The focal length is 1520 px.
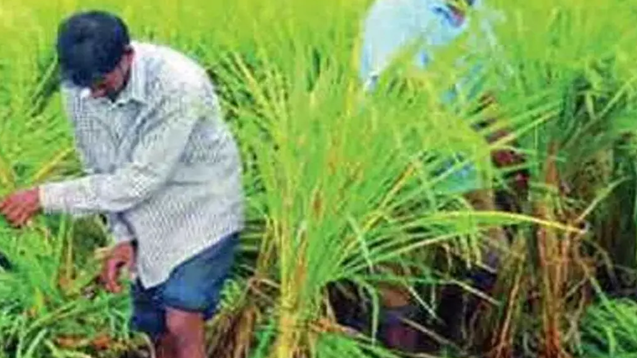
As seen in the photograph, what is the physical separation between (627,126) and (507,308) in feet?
1.67

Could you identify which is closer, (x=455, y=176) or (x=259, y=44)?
(x=455, y=176)

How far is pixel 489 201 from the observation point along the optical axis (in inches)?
134

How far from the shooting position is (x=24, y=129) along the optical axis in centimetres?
374

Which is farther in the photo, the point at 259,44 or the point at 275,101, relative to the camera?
the point at 259,44

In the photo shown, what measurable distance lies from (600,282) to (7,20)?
1.86 m

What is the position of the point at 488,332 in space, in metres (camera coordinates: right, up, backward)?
(0.41, -0.37, -3.67)

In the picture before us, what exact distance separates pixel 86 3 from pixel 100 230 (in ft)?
7.17

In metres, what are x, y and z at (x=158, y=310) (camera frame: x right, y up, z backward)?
(-0.37, -0.30, -3.46)

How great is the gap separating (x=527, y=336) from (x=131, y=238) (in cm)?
99

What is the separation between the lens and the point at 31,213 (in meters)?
3.33

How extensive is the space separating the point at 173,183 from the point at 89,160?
0.22m

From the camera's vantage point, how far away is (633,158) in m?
4.02

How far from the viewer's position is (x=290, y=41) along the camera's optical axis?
162 inches

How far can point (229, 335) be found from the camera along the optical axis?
11.5 ft

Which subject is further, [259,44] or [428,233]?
[259,44]

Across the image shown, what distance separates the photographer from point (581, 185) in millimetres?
3812

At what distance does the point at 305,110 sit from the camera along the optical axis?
3196mm

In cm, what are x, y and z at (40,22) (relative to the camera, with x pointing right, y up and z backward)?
(-95, 54, -516)

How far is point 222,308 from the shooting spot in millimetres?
3545

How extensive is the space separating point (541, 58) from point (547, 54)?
22mm
